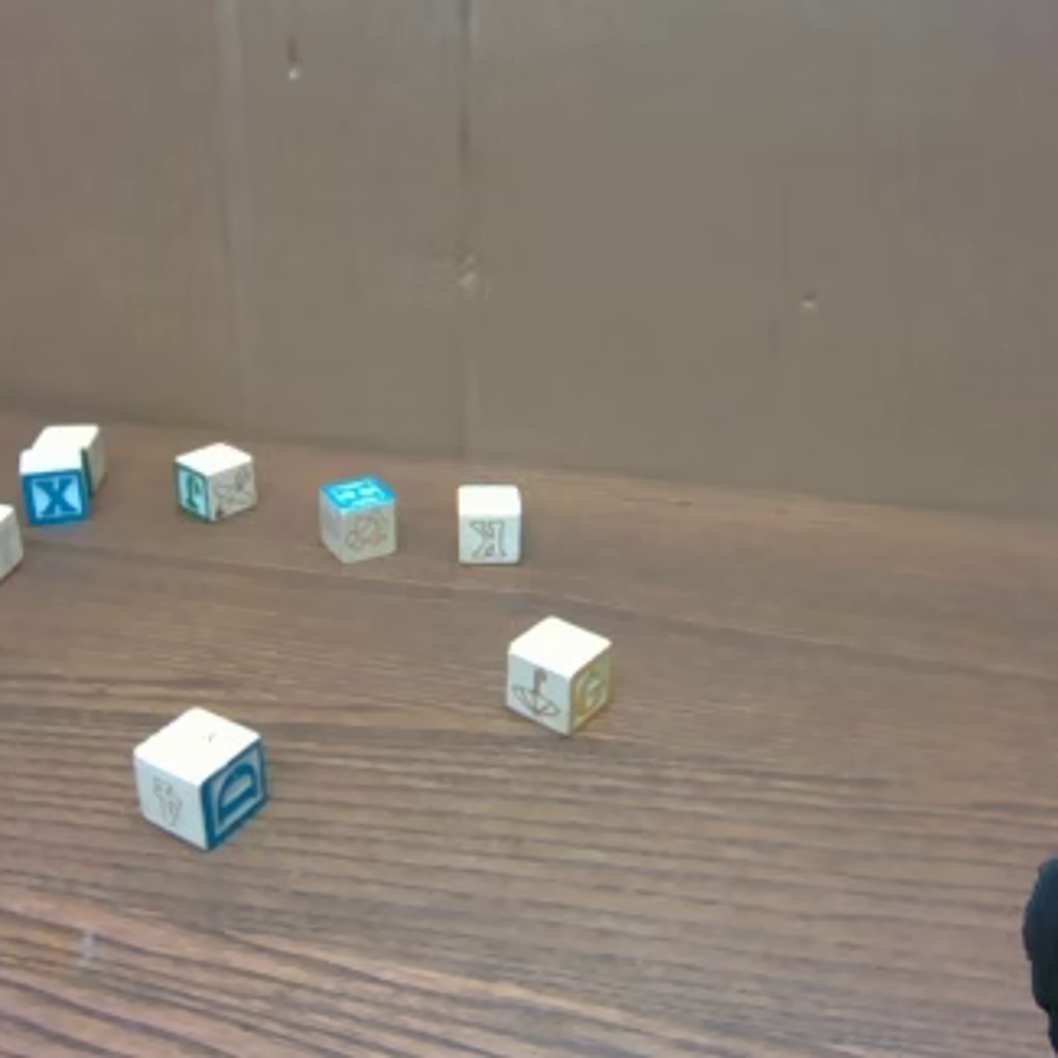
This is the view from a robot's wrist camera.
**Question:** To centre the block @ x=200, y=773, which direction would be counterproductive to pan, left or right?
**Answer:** right

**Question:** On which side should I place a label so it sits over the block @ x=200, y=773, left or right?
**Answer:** left

